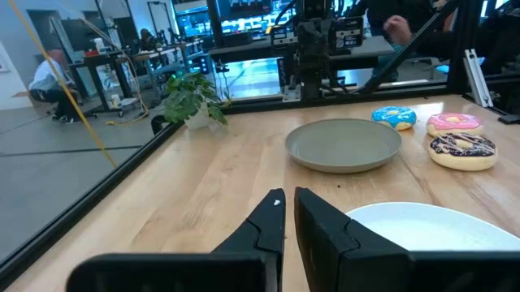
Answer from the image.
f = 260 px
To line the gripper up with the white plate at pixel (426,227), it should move 16.3 centimetres right and 11.7 centimetres down.
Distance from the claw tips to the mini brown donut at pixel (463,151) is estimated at 37.7 centimetres.
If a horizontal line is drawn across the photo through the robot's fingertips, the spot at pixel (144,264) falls below it.
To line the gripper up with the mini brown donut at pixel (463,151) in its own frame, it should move 27.4 centimetres right and 7.4 centimetres down.
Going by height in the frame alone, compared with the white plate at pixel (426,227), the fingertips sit higher.
